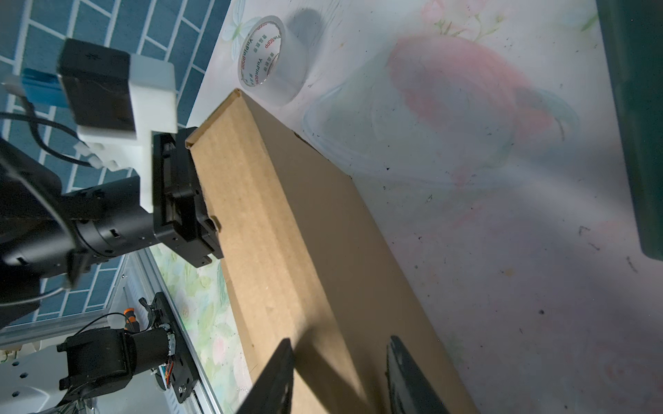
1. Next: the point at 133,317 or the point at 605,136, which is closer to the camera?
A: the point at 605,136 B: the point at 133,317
A
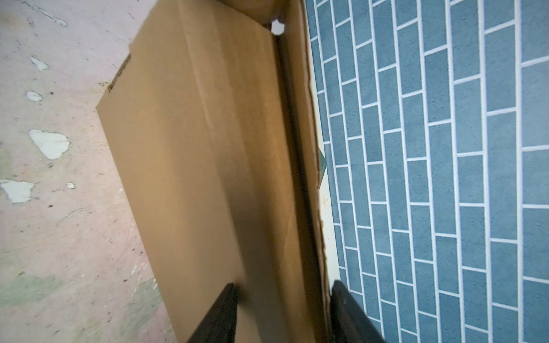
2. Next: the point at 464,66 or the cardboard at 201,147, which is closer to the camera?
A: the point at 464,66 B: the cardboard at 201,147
B
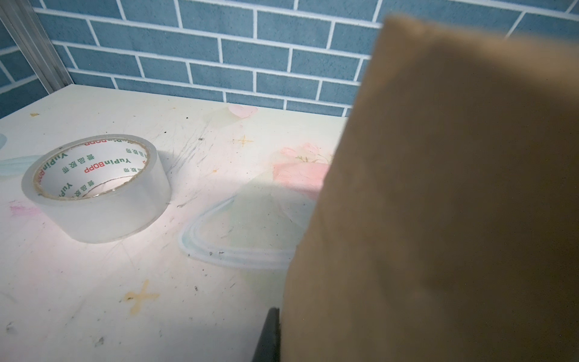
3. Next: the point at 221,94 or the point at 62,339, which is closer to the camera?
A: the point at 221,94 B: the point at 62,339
B
